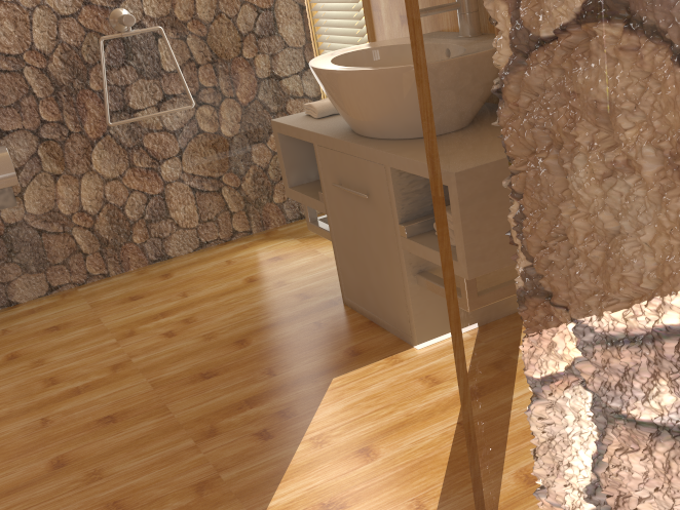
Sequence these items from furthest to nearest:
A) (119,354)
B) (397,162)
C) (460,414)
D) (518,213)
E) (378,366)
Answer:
(119,354) → (378,366) → (397,162) → (460,414) → (518,213)

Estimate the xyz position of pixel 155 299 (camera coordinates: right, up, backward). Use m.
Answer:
(-0.66, -0.16, -3.31)

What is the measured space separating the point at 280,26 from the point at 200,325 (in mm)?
1341

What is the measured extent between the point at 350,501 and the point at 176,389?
84 cm

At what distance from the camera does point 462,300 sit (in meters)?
0.62

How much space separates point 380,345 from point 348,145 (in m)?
0.58

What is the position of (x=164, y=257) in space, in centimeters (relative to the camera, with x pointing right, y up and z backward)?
(-69, -1, -369)

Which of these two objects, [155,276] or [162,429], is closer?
[162,429]

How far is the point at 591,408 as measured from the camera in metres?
0.52

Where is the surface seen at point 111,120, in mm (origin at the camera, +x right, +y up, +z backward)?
(-841, 495, -3483)

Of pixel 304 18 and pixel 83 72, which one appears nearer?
pixel 83 72

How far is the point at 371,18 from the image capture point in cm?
329

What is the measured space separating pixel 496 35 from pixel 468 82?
0.14 ft

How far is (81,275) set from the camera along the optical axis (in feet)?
11.7

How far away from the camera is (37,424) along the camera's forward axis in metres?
2.53

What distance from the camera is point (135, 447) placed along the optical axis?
7.57 feet

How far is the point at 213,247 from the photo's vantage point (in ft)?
12.4

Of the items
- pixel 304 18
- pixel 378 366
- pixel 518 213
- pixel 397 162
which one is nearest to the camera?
pixel 518 213

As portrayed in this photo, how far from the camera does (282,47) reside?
146 inches

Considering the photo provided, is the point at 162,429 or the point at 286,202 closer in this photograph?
the point at 162,429

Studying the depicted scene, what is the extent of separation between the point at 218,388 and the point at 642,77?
7.32 feet

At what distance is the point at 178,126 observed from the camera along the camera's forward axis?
3.60 meters

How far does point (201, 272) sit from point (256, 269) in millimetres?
224
